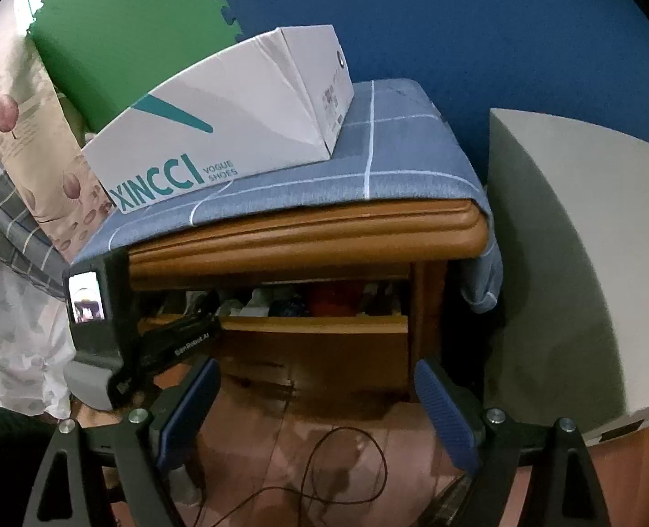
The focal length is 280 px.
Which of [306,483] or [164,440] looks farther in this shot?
[306,483]

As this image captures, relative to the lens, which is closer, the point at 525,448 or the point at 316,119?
the point at 525,448

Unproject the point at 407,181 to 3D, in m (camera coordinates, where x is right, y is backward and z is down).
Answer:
(0.048, -0.153, -0.048)

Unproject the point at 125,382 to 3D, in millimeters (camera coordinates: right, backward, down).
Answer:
(-131, -136, 76)

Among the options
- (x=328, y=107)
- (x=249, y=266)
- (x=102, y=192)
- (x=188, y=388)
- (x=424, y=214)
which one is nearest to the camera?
(x=188, y=388)

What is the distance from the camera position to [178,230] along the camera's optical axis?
0.648ft

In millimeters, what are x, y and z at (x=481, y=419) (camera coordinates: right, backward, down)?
(49, -67, 47)

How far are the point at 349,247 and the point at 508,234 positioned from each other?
0.895 feet

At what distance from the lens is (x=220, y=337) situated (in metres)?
0.259

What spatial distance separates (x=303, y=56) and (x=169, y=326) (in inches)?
9.67

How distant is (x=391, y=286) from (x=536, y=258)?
0.538 feet

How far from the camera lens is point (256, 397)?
0.330m

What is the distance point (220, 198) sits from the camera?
192mm

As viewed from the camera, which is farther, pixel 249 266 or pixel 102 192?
pixel 102 192

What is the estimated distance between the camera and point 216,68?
15.6cm

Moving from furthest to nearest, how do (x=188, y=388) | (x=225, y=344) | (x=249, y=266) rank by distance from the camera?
1. (x=225, y=344)
2. (x=249, y=266)
3. (x=188, y=388)

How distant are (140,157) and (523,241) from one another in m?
0.420

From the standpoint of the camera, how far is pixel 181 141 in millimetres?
208

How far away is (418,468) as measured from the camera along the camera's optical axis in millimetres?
235

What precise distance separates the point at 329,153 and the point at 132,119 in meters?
0.188

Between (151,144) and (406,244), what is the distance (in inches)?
9.52

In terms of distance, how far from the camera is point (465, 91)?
38.8 cm

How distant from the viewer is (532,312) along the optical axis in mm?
226
